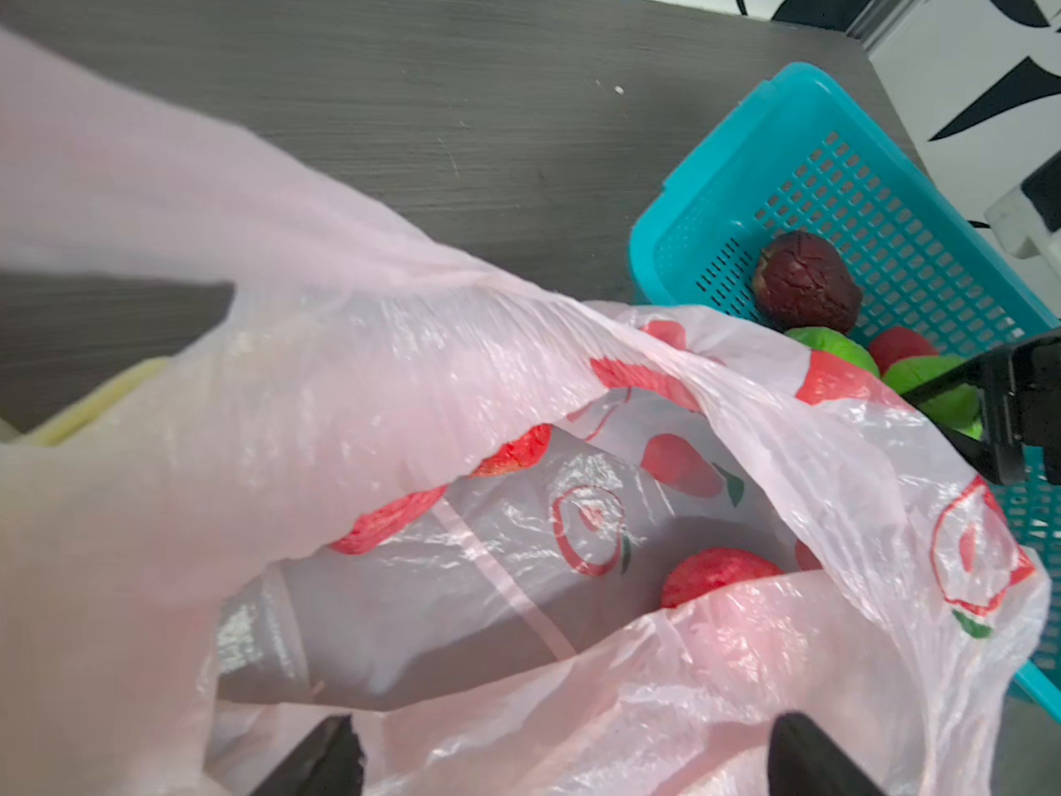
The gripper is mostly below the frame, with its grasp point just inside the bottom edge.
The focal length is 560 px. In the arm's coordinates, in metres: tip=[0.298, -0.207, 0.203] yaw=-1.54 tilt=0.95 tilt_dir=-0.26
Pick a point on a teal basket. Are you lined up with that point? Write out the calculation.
Teal basket: pixel (798, 163)
Going straight down, the gripper lands at: (399, 728)
Offset right in the picture ≈ 0.238 m
Offset up in the picture ≈ 0.344 m
Picture right, in the arm's axes = (cos(yaw), sin(yaw)) = (cos(-1.54), sin(-1.54)) = (0.031, -1.000)
Picture up, in the arm's axes = (-sin(yaw), cos(yaw)) = (1.000, 0.031)
Move = offset right · picture right + offset up · picture up = 0.238 · (0.031, -1.000) + 0.344 · (1.000, 0.031) = (0.351, -0.227) m
Target = tip + move = (0.298, -0.207) + (0.351, -0.227) = (0.649, -0.434) m
Length of the move = √(0.351² + (-0.227)²) = 0.418 m
Lined up (within 0.02 m)? 0.418 ≥ 0.02, so no
